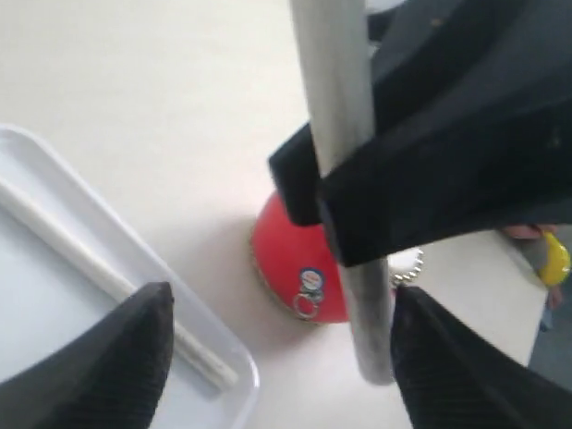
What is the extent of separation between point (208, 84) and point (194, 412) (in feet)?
1.122

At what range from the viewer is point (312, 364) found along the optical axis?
395 mm

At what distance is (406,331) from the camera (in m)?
0.110

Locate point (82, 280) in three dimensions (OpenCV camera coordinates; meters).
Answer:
(-0.134, 0.043, 0.303)

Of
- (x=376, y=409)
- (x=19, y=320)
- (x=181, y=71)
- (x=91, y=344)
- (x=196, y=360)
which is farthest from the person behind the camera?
(x=181, y=71)

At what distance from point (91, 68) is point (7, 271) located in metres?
0.209

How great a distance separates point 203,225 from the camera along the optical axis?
15.59 inches

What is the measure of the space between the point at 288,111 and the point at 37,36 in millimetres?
298

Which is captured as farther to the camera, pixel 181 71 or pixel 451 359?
pixel 181 71

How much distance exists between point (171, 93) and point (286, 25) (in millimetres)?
340

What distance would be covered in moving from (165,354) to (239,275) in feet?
0.918

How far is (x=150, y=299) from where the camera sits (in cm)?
10.4

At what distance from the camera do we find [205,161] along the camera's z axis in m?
0.439

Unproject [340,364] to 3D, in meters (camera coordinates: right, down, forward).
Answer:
(0.049, 0.134, 0.417)

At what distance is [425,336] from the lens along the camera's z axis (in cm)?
9.8

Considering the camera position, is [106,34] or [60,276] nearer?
[60,276]

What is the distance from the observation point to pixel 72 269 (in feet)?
0.991

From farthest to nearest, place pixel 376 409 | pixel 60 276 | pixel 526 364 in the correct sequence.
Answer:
pixel 526 364 → pixel 376 409 → pixel 60 276

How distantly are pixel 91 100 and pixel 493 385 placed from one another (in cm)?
39.0

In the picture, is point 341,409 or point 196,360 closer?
point 196,360

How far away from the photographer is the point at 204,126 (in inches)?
18.32

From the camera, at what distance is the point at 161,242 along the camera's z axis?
35.8cm

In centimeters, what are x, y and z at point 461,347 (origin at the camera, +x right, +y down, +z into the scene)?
(3.3, 2.5, 8.8)
